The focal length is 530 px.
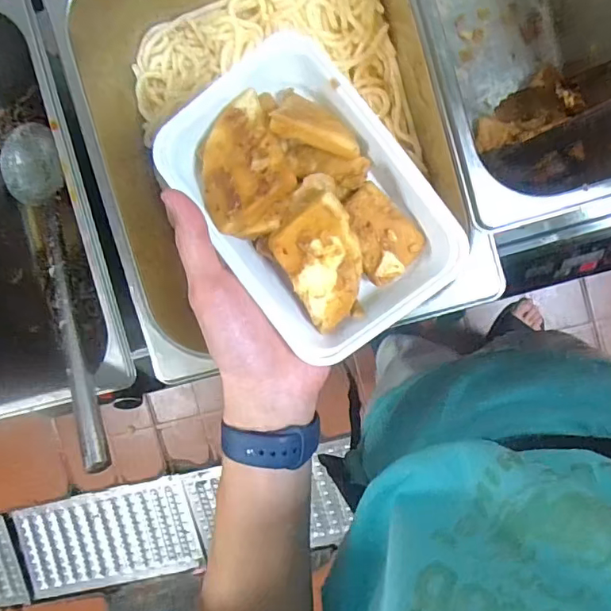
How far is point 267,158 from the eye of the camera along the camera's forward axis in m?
0.293

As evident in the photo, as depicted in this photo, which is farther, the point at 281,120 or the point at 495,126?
the point at 495,126

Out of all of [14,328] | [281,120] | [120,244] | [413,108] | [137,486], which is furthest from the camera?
[137,486]

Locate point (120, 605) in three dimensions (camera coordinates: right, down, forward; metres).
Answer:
(-0.576, 0.932, 1.635)

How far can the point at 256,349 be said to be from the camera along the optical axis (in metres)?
0.292

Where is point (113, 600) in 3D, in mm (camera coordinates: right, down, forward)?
(-598, 920, 1641)

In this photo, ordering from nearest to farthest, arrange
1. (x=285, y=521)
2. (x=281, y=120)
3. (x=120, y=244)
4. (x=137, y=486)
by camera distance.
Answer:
(x=281, y=120), (x=285, y=521), (x=120, y=244), (x=137, y=486)

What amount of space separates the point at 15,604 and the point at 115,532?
46.8 centimetres

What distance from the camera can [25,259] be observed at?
0.542 m

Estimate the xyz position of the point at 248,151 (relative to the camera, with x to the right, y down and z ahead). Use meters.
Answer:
(-0.032, -0.087, 0.295)

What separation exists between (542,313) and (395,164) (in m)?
1.143

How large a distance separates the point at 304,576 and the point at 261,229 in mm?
216

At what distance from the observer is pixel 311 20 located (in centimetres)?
43.6

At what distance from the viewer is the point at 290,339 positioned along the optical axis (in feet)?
0.963

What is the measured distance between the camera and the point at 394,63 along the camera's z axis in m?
0.435

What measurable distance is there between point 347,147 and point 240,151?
0.060 metres

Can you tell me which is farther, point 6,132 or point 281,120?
point 6,132

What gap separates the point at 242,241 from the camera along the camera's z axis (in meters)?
0.309

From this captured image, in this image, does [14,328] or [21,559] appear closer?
[14,328]

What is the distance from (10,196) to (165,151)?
0.328 metres

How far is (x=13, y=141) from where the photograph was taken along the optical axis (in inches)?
21.01

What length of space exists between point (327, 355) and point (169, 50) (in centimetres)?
33.5

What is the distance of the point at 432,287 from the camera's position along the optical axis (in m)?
0.291
